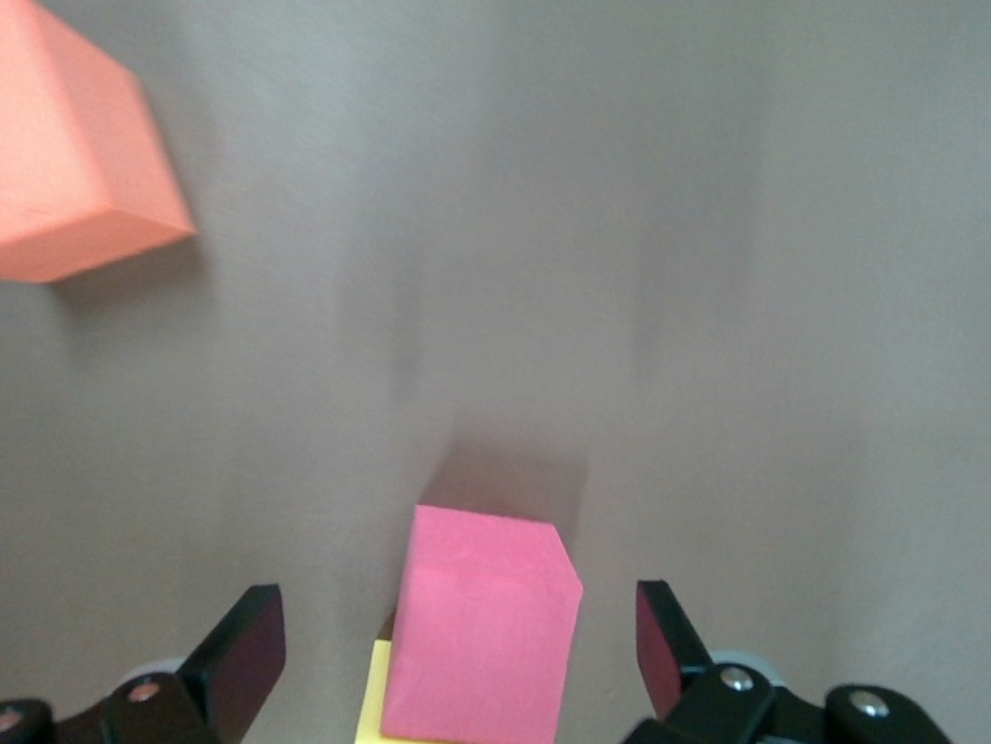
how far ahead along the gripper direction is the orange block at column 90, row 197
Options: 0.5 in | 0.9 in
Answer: 0.9 in
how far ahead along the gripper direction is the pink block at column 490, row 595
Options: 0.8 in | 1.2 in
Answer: 0.8 in
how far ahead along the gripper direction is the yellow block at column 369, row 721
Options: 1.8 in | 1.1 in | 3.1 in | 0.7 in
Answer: 1.1 in
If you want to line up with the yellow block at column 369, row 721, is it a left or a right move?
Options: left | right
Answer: left
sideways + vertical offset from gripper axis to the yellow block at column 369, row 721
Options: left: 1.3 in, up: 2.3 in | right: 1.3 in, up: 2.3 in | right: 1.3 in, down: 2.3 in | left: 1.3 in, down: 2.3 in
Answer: left: 1.3 in, down: 2.3 in
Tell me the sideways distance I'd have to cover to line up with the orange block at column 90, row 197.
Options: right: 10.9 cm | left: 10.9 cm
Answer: left: 10.9 cm
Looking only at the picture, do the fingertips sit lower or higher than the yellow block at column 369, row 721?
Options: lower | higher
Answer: higher
